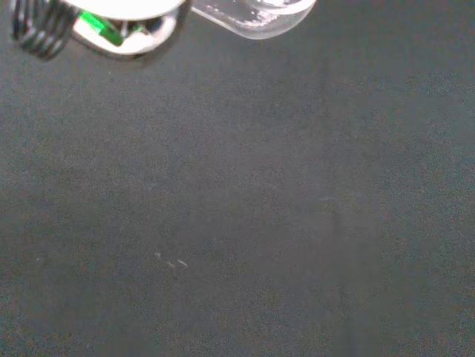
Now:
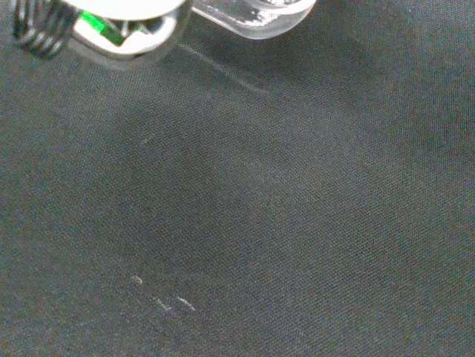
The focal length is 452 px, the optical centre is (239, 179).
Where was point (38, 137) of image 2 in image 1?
[97, 192]
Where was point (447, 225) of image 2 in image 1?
[309, 212]
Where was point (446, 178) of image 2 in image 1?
[307, 189]
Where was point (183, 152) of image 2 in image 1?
[172, 191]
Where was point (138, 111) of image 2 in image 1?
[146, 173]
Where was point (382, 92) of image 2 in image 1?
[270, 149]
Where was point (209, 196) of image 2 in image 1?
[188, 211]
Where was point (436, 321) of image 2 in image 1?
[308, 259]
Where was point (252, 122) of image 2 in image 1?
[205, 171]
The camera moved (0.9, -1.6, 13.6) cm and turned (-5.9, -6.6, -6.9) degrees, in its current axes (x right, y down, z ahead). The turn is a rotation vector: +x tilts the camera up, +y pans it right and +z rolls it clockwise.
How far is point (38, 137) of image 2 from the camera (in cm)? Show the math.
Same point in image 1: (97, 192)
Lens distortion: small
Without the rotation = (97, 192) rotated by (5.9, 6.6, 6.9) degrees = (154, 132)
Disparity in x = 154 - 38 = 116 px
Pixels from centre = 154 - 239 = -85 px
Depth = (focal length × move right - pixels from centre × move ahead) / disparity = (452 × 0.9 - (-85) × 13.6) / 116 = (406.8 - (-1156)) / 116 = 1562.8 / 116 = 13.5 cm
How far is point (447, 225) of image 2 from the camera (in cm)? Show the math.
Same point in image 1: (309, 212)
Lens distortion: small
Without the rotation = (309, 212) rotated by (5.9, 6.6, 6.9) degrees = (361, 177)
Disparity in x = 361 - 447 = -86 px
Pixels from centre = 361 - 239 = 122 px
Depth = (focal length × move right - pixels from centre × move ahead) / disparity = (452 × 0.9 - 122 × 13.6) / (-86) = (406.8 - 1659.2) / (-86) = -1252.4 / (-86) = 14.6 cm
